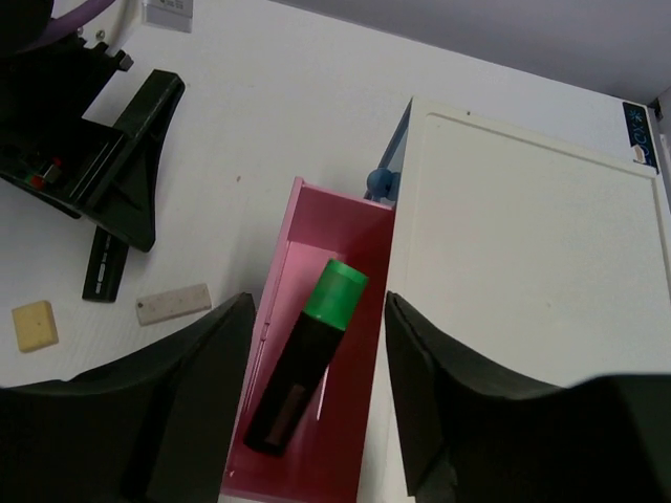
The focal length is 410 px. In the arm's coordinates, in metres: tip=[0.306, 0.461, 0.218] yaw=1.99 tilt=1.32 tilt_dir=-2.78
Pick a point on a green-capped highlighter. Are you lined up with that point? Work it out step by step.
Green-capped highlighter: at (308, 356)
Where the gripper would land if it went straight down: (273, 379)
Offset right in the image ≈ 0.008 m
Offset up in the image ≈ -0.006 m, after correcting for the viewing angle (in raw pixels, the point is above the landing spot)
Image right, in the arm's axes = (cos(yaw), sin(yaw)) = (cos(1.99), sin(1.99)) = (-0.407, 0.913)
Image up, in the arm's axes = (-sin(yaw), cos(yaw)) = (-0.913, -0.407)
Move = offset right × image right + offset up × image up = 0.008 × (-0.407, 0.913) + (-0.006) × (-0.913, -0.407) = (0.002, 0.010) m
Goal = tip + move = (0.306, 0.461) + (0.002, 0.010) = (0.308, 0.471) m
Length of the move = √(0.002² + 0.010²) = 0.010 m
Lined up (within 0.02 m)? 0.010 < 0.02, so yes
